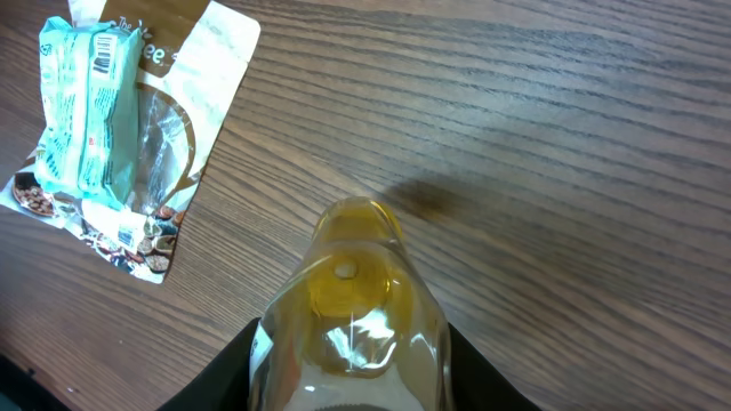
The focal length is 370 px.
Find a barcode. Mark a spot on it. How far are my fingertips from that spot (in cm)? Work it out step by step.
Where the fingertips would meet: at (361, 339), depth ≈ 9.5 cm
Barcode: at (105, 40), depth ≈ 24.7 cm
Forward = object depth − fingertip depth = 24.7 − 9.5 = 15.2 cm
Right of the fingertips ≈ -17.3 cm
Down from the fingertips ≈ -14.5 cm
Distance = √(forward² + right² + down²) = √(15.2² + (-17.3)² + (-14.5)²) = 27.2 cm
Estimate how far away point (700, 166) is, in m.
0.181
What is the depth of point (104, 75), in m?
0.247
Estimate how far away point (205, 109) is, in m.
0.278
